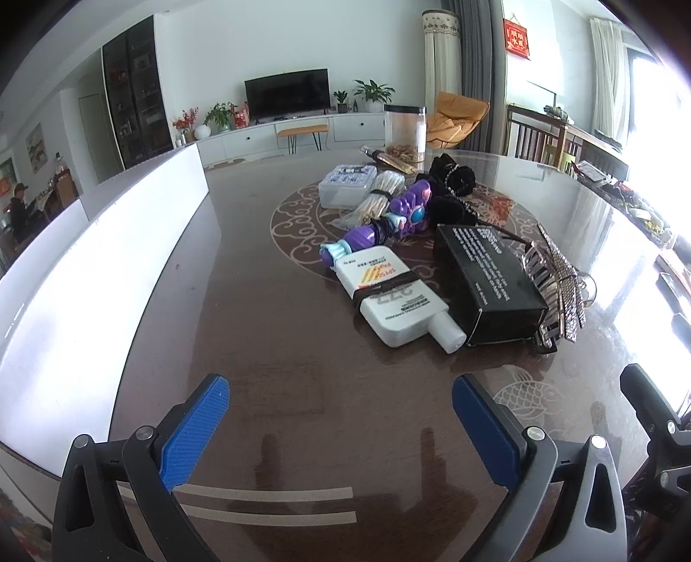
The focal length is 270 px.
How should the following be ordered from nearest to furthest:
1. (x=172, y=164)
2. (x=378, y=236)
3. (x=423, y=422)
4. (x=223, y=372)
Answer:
(x=423, y=422), (x=223, y=372), (x=378, y=236), (x=172, y=164)

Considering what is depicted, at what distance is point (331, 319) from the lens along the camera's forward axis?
0.18 meters

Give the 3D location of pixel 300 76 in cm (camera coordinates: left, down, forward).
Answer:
(38.9, -226.6, 197.2)

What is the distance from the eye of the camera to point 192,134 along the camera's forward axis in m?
2.21

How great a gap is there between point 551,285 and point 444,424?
0.12m

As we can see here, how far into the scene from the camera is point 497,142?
1.78 meters

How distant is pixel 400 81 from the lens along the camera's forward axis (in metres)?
2.03

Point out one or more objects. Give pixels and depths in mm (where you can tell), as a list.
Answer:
- dark round table (259, 303): 200 mm
- clear lidded case (346, 186)
- tall jar (405, 130): 425 mm
- black box (488, 285): 150 mm
- white bottle (391, 298): 170 mm
- long white box (130, 242): 181 mm

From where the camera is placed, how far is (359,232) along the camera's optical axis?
0.21 metres

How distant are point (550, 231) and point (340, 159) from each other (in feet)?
1.30

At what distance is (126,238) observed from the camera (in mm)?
175

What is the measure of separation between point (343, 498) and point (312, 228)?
24.4 centimetres

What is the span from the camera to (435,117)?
5.588 ft

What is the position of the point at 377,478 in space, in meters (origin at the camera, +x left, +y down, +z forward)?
(-0.019, 0.086, 0.108)

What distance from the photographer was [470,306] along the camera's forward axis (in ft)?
0.48

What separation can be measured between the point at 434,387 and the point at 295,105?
295.7 cm

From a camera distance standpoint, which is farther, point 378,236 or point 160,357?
point 378,236

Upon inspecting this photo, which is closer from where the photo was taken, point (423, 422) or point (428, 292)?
point (423, 422)
